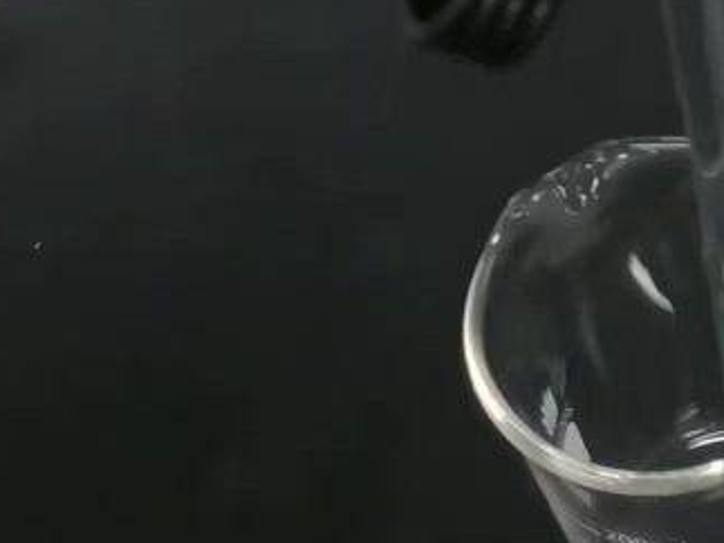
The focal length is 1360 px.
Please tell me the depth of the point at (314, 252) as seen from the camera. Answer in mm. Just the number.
381
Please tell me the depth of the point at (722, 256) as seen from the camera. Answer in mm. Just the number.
242
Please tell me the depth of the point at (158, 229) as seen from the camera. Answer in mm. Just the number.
406
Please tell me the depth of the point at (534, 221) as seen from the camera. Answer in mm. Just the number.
241
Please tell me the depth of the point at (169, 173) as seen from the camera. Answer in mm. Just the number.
419
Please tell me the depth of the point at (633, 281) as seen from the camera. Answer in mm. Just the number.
251
